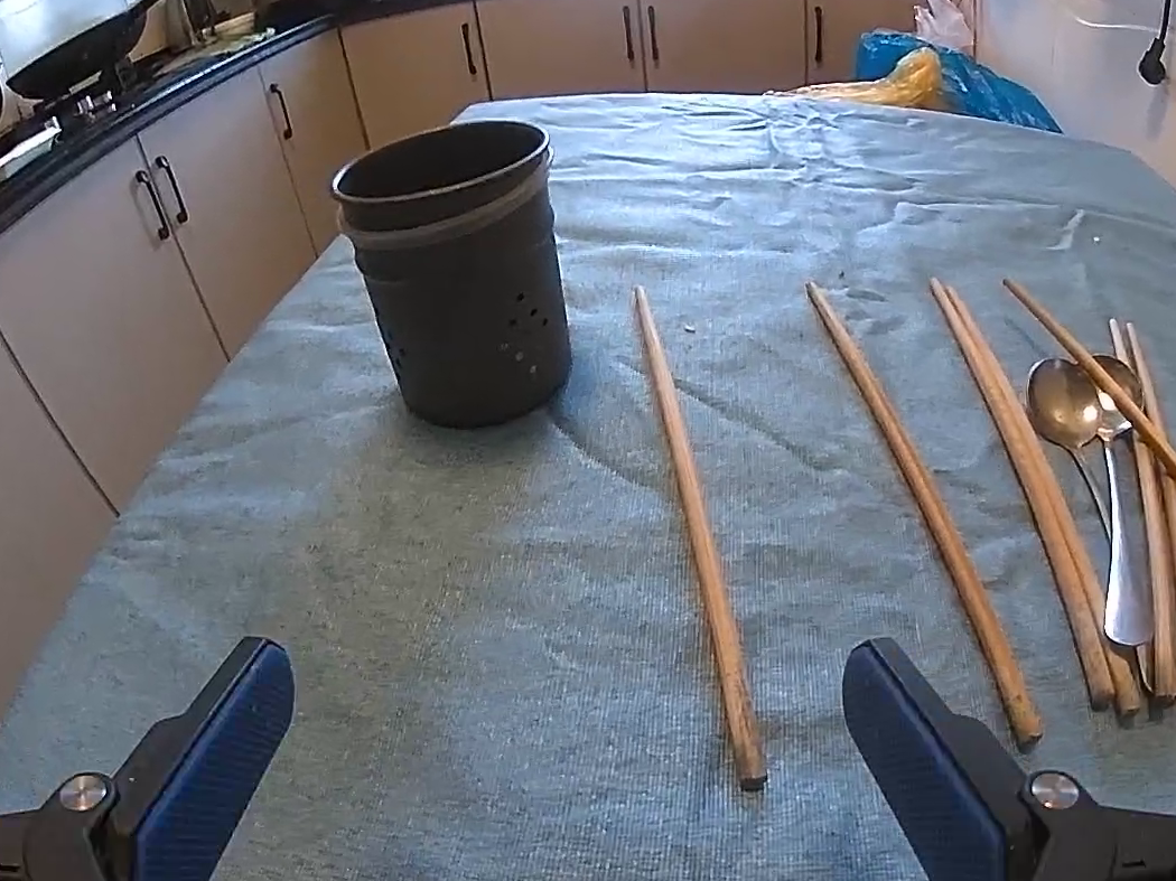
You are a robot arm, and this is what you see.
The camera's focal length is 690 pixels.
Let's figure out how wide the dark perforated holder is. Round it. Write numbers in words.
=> Seven centimetres.
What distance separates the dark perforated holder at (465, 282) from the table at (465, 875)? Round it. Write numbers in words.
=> Eighteen centimetres.
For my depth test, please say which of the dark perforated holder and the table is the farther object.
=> The dark perforated holder.
